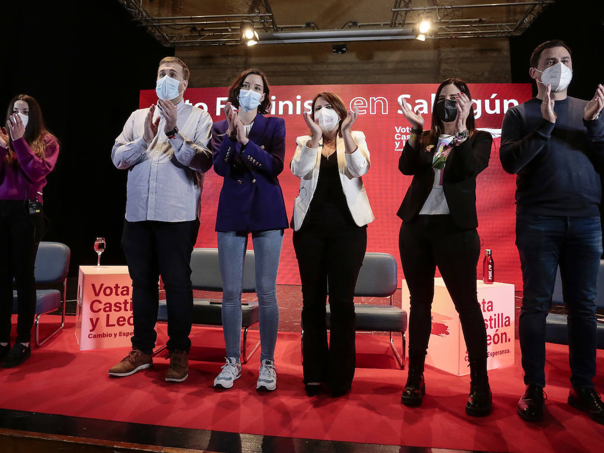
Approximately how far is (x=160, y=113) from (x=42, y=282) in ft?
6.46

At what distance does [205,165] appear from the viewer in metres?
2.25

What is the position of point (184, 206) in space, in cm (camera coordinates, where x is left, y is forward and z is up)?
(64, 222, 11)

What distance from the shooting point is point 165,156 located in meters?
2.26

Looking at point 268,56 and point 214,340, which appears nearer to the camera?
point 214,340

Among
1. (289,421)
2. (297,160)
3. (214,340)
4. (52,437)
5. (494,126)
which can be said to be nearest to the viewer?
(52,437)

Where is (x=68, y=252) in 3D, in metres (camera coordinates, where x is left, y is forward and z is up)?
(1.93, 3.34, -0.21)

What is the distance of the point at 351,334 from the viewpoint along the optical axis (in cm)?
202

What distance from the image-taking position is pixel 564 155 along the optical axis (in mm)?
1865

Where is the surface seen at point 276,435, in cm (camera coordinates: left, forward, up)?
(10, 153, -80)

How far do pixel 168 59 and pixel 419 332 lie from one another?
1.93m

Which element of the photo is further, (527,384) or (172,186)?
(172,186)

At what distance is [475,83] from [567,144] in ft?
16.2

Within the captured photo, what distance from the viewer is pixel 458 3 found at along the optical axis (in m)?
7.15

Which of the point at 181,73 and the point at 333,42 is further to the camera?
the point at 333,42

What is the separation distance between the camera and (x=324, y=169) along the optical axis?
209cm

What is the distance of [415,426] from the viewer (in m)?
1.67

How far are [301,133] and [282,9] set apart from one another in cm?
289

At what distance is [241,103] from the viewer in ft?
6.89

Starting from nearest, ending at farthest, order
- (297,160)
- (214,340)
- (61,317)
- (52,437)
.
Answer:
(52,437) < (297,160) < (214,340) < (61,317)

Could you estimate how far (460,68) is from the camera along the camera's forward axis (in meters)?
7.22

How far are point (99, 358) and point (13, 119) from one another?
1.55m

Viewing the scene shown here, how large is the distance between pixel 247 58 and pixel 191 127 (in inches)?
236
